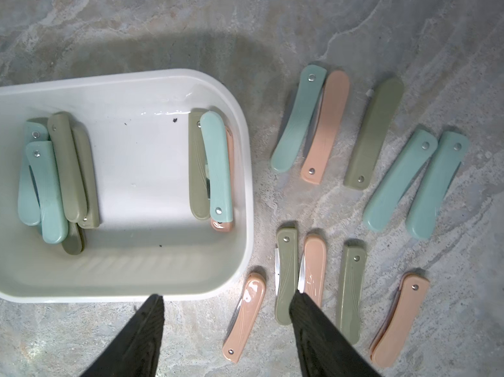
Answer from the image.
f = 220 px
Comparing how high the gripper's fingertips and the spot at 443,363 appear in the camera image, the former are higher.
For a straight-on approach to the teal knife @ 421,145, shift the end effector 18.4 centimeters right and 2.5 centimeters up.
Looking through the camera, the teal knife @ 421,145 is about 20.3 centimeters away.
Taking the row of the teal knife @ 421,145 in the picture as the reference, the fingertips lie below it.
